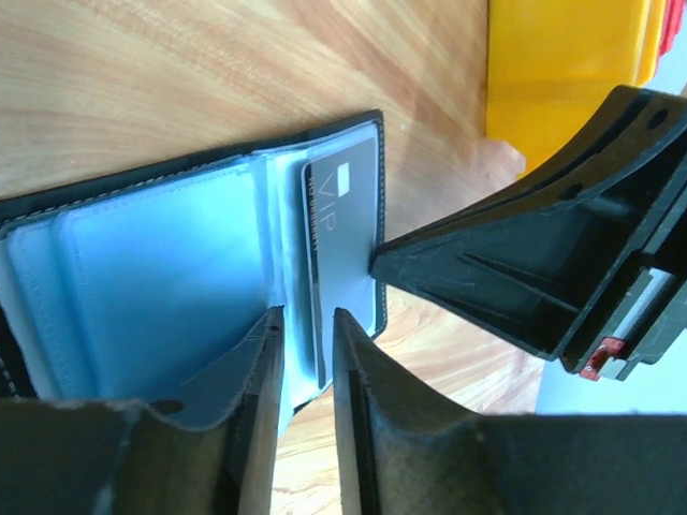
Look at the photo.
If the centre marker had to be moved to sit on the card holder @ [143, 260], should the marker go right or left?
left
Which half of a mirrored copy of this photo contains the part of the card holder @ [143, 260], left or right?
right
